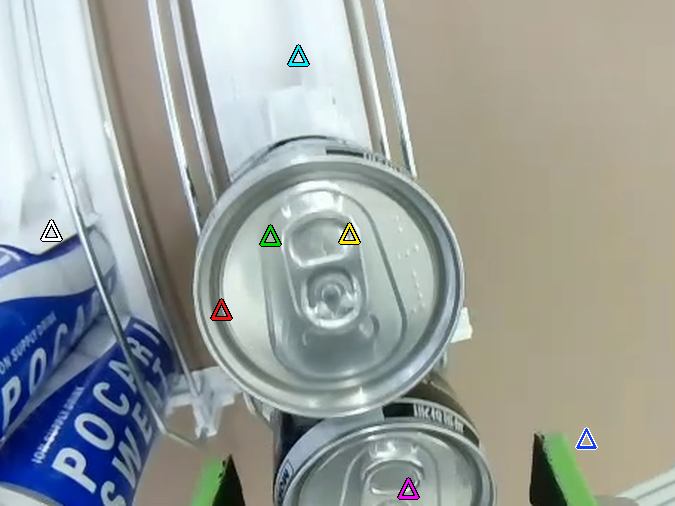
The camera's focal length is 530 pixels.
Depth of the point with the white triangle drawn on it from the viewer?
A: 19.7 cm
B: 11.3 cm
A
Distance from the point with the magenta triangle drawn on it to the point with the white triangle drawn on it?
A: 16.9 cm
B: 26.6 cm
A
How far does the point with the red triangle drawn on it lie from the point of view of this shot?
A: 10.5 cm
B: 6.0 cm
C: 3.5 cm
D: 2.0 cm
A
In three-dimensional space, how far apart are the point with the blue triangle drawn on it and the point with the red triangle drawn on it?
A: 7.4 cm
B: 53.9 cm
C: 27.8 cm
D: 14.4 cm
C
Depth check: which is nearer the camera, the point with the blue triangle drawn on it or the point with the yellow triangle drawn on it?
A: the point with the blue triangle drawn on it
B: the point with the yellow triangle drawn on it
B
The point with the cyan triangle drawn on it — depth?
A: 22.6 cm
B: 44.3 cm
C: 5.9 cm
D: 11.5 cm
A
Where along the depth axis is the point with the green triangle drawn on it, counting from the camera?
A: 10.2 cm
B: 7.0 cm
A
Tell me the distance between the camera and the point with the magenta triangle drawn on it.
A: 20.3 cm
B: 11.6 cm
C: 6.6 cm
B
